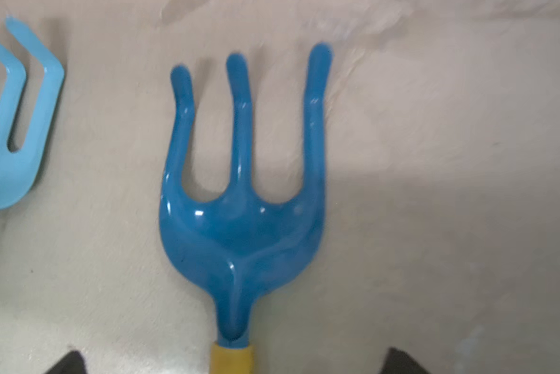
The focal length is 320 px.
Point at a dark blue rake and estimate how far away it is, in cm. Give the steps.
Position in the image: (241, 228)
Opposite edges: (168, 259), (307, 265)
Span in the image = √((307 - 168)² + (265 - 259)²) = 139 px
Real span ≈ 6.0 cm
Depth = focal length × real span / span in the image = 320 × 6.0 / 139 = 13.8 cm
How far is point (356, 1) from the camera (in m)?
0.147
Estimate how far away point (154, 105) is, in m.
0.166
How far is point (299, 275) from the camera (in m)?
0.137
